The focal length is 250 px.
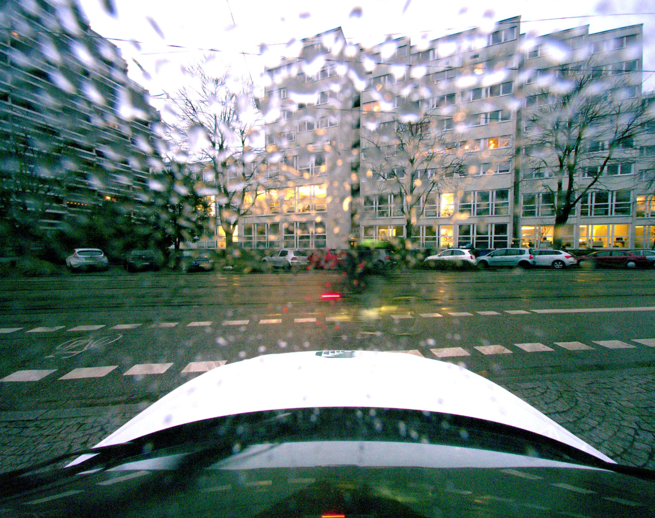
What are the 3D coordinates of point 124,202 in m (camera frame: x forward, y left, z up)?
(46.44, 39.30, 10.33)

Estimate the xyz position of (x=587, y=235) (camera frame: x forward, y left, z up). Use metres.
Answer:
(28.83, -30.04, 2.55)

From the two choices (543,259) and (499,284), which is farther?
(543,259)

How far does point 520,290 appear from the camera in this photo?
8511 mm

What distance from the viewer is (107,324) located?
5002 millimetres

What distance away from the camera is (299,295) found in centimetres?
769

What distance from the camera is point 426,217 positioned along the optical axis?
29792mm

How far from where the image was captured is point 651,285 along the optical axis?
9538 millimetres

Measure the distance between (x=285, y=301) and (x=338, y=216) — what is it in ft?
71.4

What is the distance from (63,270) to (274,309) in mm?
19726

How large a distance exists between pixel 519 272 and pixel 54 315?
20.0 metres

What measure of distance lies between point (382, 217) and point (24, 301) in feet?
92.7

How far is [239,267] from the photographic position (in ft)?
51.3

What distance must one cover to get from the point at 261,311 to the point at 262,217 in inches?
916

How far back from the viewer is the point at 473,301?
6693 millimetres

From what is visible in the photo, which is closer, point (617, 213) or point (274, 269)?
point (274, 269)

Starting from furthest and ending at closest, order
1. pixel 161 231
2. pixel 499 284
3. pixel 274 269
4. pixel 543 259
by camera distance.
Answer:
pixel 161 231, pixel 543 259, pixel 274 269, pixel 499 284

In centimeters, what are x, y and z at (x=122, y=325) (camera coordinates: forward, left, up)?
(490, 419, -133)

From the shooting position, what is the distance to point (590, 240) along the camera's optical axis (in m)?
28.8

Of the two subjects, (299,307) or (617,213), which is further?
(617,213)

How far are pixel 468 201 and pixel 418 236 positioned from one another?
28.8 feet

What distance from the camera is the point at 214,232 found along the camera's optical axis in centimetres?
3014

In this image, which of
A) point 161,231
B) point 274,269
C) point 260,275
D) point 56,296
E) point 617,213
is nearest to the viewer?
point 56,296
